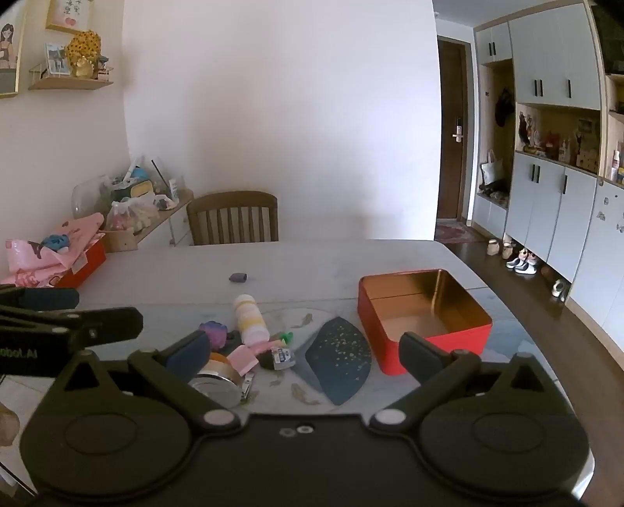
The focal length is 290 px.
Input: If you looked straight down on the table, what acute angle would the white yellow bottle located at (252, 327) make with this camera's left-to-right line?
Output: 67 deg
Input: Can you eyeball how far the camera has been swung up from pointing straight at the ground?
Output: 65 deg
